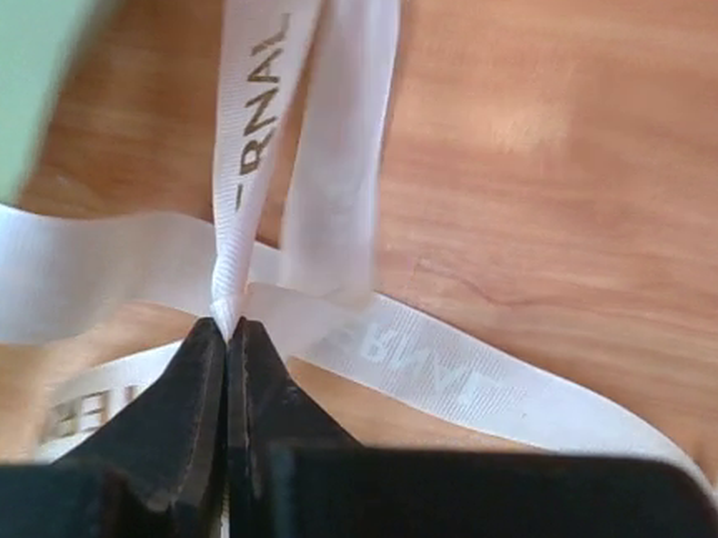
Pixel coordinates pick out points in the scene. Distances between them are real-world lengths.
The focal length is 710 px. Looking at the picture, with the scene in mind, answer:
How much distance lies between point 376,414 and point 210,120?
0.304 feet

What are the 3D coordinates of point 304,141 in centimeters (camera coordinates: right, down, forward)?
(-1.5, -3.4, 19.0)

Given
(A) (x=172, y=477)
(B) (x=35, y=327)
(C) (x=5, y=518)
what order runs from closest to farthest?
1. (C) (x=5, y=518)
2. (A) (x=172, y=477)
3. (B) (x=35, y=327)

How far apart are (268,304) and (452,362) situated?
52 millimetres

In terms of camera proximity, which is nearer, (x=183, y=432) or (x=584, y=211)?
(x=183, y=432)

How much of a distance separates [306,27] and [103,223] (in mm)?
74

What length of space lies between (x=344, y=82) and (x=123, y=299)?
0.278 ft

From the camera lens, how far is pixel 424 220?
0.643 ft

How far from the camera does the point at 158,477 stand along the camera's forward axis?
2.74 inches

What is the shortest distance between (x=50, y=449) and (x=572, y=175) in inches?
6.39

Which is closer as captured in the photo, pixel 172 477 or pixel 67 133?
pixel 172 477

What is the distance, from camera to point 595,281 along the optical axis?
0.657ft

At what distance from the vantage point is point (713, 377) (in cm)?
20.4

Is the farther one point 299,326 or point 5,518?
point 299,326

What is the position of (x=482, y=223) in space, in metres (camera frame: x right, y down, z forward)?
(0.031, -0.012, 0.197)

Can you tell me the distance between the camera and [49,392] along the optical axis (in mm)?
195

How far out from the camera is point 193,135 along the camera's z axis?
191 millimetres

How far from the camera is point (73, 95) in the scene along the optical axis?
18.7 centimetres

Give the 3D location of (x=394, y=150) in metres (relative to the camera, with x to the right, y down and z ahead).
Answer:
(0.009, -0.032, 0.194)

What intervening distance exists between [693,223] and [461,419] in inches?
3.06

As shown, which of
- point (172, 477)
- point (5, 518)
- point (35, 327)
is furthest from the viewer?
point (35, 327)

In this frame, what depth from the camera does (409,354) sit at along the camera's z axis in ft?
0.653

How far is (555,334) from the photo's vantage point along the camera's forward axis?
20.1 centimetres
